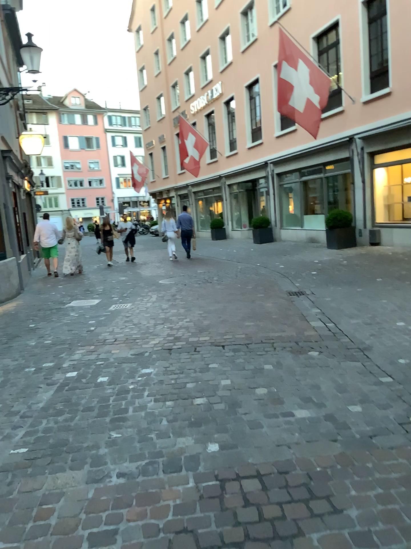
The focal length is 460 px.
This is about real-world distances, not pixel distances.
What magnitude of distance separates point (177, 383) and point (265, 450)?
121 cm

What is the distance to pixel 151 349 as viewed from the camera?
460 centimetres

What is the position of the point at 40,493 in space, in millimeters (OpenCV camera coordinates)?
(-822, 1125, 2285)

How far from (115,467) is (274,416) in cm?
104

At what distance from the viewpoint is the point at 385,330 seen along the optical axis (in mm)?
4598

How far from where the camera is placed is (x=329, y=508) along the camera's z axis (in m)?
1.99

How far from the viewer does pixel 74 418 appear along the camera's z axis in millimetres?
3121

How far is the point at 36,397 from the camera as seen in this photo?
142 inches

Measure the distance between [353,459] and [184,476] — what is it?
88 centimetres

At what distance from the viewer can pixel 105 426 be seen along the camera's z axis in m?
2.94

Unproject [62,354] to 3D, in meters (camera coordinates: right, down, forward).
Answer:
(-1.47, 0.88, 4.72)

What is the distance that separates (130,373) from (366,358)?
202cm

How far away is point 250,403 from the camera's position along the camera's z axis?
3141 millimetres

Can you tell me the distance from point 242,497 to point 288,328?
3.00 m

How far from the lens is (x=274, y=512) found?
199cm

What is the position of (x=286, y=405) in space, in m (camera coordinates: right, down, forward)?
(0.55, 0.92, 3.07)

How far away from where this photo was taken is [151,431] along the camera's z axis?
111 inches
